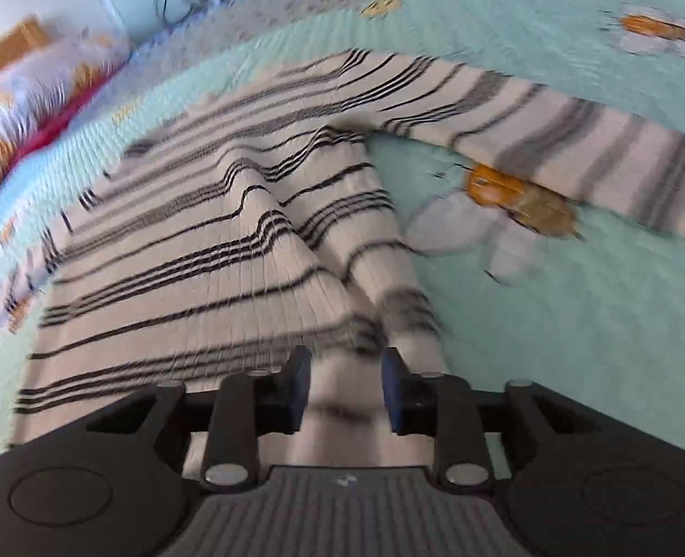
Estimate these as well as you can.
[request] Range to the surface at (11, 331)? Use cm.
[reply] roughly 37.6 cm
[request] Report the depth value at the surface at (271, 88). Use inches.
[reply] roughly 18.1 in
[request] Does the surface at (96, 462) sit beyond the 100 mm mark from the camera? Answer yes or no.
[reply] no
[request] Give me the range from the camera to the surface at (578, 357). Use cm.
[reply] roughly 16.1 cm
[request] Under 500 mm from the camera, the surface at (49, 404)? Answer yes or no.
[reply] yes
